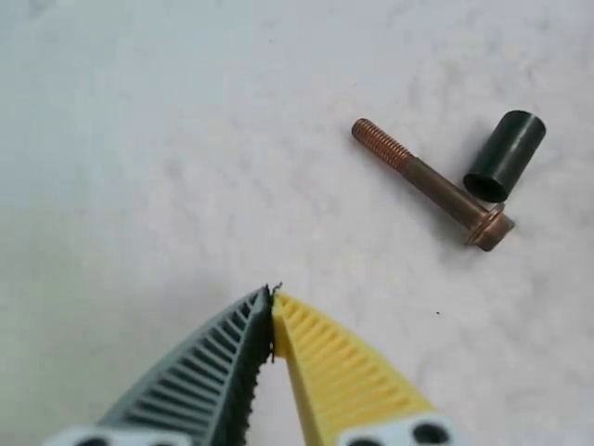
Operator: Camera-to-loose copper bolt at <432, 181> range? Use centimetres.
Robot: 16.5 centimetres.
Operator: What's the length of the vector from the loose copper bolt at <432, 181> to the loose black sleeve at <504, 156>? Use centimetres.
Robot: 2.8 centimetres.
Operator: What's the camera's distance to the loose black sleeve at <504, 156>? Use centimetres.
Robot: 16.1 centimetres.
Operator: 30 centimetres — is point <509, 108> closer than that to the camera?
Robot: Yes.
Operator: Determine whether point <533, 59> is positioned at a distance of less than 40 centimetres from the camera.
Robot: Yes.
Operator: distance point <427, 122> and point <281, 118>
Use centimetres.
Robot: 6.6 centimetres.
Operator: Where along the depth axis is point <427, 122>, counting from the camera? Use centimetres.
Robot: 18.6 centimetres.
